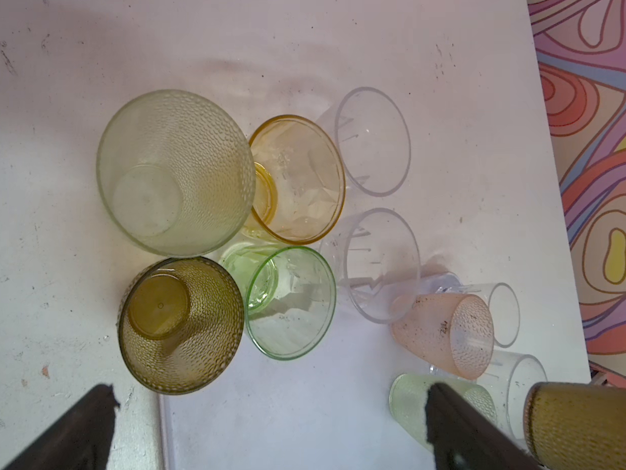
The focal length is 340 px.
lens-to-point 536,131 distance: 652 millimetres
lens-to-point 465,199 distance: 499 millimetres
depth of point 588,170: 716 millimetres
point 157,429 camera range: 249 millimetres
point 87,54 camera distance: 226 millimetres
